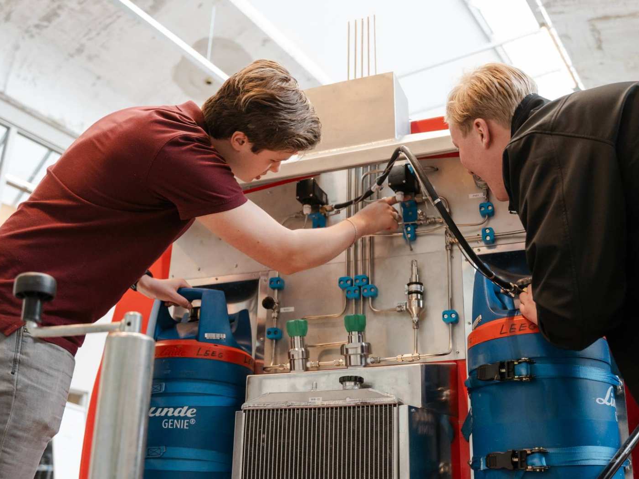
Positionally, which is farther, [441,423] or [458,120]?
[441,423]

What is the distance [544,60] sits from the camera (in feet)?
20.4

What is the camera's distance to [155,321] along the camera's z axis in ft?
7.87

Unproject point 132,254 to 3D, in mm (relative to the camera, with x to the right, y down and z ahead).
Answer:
(-434, 35, 1664)

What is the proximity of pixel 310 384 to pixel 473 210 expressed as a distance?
0.86 metres

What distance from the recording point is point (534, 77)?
6.54 meters

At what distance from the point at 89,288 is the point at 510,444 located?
1076 millimetres

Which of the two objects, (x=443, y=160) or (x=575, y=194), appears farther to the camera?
(x=443, y=160)

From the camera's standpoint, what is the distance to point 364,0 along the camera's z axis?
5956mm

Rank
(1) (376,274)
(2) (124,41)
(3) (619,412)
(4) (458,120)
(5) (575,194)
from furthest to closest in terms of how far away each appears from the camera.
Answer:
(2) (124,41)
(1) (376,274)
(3) (619,412)
(4) (458,120)
(5) (575,194)

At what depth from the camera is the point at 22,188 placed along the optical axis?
7868mm

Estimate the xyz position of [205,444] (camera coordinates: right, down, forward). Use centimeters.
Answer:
(-34, 61, 211)

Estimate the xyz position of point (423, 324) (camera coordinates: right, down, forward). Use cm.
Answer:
(36, 29, 240)

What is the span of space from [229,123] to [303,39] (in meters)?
4.73

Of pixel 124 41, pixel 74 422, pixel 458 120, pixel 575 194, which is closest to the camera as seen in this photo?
pixel 575 194

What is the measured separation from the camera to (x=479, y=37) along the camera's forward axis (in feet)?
20.8

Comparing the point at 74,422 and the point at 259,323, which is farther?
the point at 74,422

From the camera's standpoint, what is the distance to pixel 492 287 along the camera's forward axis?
2.02 meters

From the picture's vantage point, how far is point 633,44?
16.9ft

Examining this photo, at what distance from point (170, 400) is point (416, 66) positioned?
5233 mm

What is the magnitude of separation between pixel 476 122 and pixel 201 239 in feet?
5.19

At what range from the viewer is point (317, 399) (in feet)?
6.33

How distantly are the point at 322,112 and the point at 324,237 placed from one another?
0.87 m
